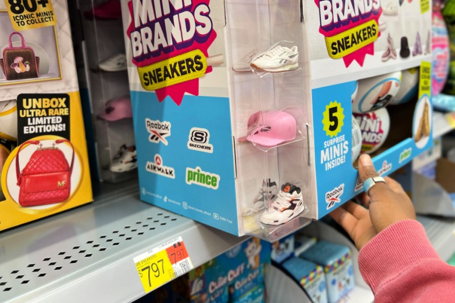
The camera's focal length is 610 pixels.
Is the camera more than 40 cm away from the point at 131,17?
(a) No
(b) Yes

b

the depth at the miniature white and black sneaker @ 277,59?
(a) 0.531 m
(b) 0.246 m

a

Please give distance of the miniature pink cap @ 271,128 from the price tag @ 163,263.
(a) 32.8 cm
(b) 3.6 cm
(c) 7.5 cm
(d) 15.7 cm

d

